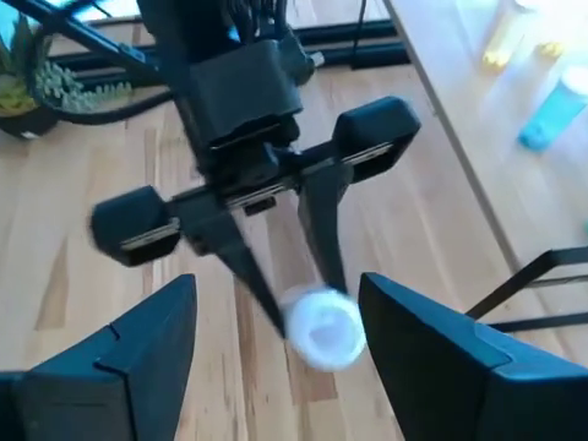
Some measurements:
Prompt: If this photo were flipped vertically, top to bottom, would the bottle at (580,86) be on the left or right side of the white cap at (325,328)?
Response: right

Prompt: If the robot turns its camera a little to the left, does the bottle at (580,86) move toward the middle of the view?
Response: no

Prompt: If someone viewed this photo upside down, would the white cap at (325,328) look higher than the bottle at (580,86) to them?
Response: yes

